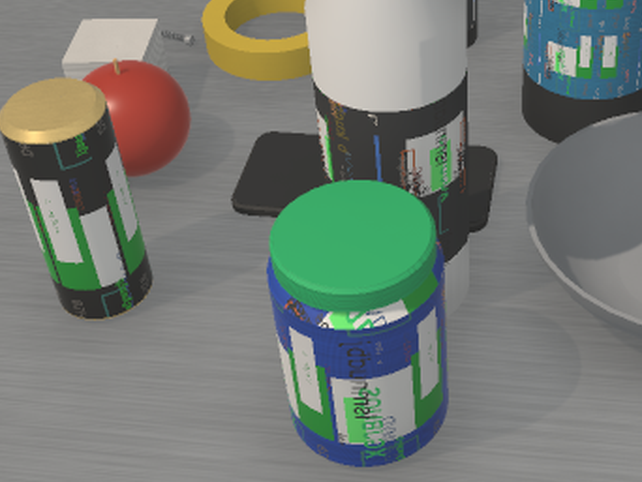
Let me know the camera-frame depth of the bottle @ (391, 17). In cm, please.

48.8

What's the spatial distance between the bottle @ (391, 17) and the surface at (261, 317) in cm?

21.5

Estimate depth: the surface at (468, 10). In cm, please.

79.2

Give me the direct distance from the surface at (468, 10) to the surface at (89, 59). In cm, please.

26.4

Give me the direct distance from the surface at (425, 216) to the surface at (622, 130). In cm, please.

21.5

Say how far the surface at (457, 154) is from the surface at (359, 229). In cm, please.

8.4

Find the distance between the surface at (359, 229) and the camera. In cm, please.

49.9

